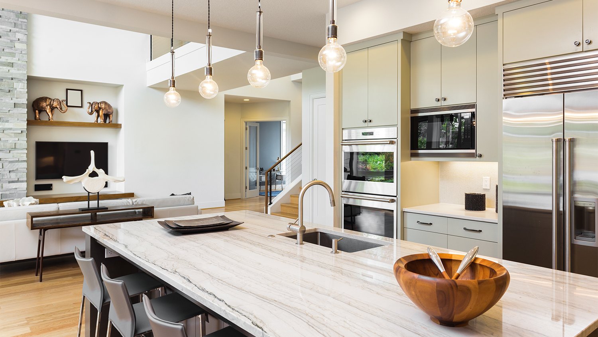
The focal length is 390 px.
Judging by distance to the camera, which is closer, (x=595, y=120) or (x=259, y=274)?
(x=259, y=274)

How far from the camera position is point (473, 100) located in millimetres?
3357

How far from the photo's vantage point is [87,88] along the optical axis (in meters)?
7.99

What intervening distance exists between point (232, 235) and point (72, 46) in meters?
7.05

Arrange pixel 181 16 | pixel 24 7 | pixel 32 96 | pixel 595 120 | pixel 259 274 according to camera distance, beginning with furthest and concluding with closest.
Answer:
pixel 32 96 → pixel 181 16 → pixel 24 7 → pixel 595 120 → pixel 259 274

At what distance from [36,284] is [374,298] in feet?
13.9

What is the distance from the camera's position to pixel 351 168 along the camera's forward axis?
421cm

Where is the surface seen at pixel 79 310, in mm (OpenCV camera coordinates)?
(-1922, 1241, 3412)

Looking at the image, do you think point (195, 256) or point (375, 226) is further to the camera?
point (375, 226)

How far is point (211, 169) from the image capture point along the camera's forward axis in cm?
968

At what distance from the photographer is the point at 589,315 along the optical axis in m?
1.14

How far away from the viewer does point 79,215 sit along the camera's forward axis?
4.84 meters

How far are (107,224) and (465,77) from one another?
10.2 feet

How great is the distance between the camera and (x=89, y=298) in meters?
2.25

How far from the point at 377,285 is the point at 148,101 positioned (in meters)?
8.16

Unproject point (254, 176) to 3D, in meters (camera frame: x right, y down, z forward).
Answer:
(-1.36, 0.24, 11.85)

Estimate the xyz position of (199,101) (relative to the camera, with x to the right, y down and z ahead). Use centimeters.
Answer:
(-241, -162, 941)

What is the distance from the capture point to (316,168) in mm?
6738

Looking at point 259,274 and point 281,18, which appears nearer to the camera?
point 259,274

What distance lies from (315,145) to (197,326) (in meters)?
4.92

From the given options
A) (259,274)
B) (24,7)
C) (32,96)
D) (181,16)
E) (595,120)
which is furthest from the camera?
(32,96)

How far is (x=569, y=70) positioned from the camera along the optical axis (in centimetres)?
264

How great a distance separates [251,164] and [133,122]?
4.17 m
